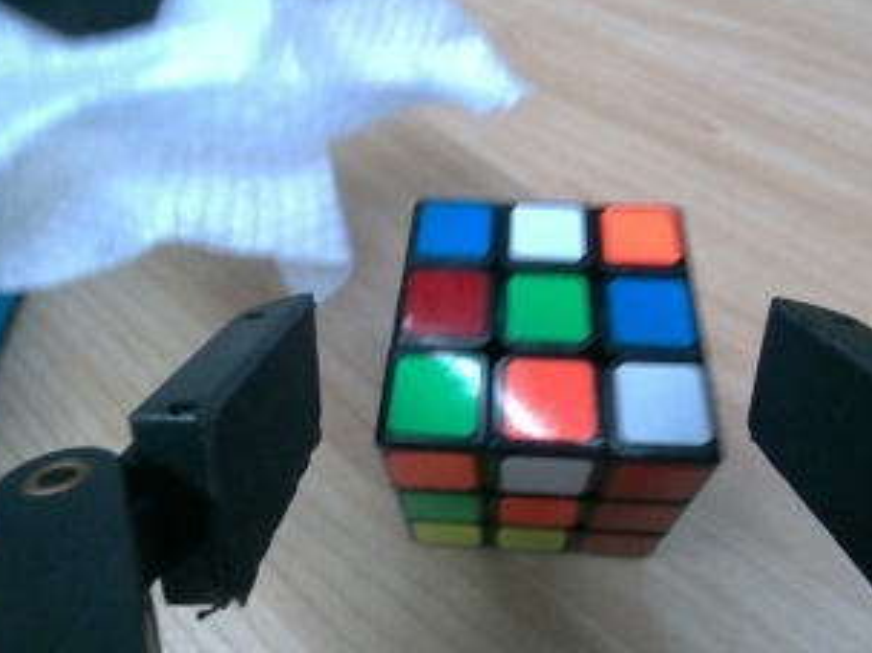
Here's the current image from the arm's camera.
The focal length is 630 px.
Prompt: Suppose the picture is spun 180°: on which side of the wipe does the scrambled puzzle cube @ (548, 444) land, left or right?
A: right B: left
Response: B

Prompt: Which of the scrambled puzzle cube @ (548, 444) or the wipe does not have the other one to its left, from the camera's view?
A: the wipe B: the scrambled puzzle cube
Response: A

